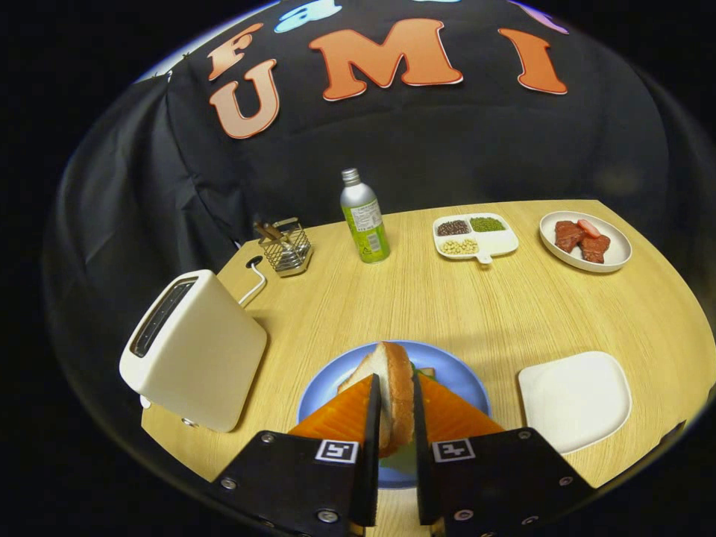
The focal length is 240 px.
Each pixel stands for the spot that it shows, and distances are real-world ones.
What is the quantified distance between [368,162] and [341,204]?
1.048 ft

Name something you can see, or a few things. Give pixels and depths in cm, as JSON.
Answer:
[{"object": "bread slice", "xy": [394, 381], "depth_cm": 11.7}, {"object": "blue plate", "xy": [450, 372], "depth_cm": 23.7}]

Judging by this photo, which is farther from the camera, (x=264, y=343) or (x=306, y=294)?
(x=306, y=294)

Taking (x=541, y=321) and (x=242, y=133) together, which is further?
(x=242, y=133)

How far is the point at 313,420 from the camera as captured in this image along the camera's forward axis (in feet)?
0.28

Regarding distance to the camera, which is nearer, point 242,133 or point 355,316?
point 355,316

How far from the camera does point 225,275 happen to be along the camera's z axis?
64.9 centimetres

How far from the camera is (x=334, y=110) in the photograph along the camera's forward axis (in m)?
0.55

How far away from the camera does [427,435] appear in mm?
70

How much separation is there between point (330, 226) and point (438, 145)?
1.343 feet

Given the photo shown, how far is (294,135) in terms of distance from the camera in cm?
63.5

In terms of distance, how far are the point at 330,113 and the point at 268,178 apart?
0.35 metres

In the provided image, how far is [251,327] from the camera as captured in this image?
33.0cm

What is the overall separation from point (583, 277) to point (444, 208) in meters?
0.42

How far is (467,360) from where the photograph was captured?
0.842 feet

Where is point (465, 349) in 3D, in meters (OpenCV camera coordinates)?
(0.133, 0.118, 0.271)

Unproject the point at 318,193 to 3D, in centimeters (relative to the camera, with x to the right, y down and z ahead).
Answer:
(-13.7, -28.4, 77.5)

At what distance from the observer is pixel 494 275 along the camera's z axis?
0.36 metres
